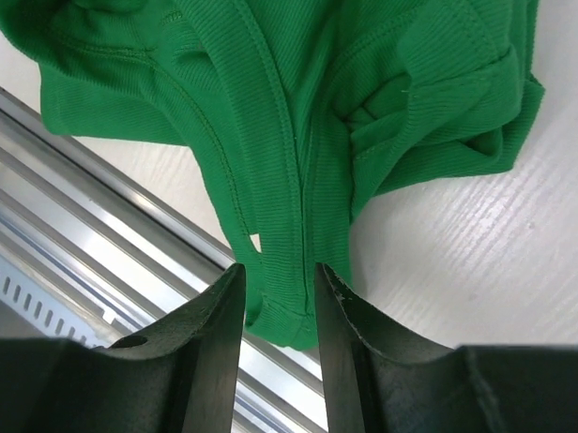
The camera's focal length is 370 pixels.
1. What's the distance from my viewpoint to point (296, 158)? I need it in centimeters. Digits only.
15.7
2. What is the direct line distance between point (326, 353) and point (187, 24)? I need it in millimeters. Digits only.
134
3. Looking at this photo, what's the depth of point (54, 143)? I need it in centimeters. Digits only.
24.6
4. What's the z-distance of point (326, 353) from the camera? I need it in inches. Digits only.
4.3
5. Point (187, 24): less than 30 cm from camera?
Yes
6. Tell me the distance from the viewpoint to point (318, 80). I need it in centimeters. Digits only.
15.3
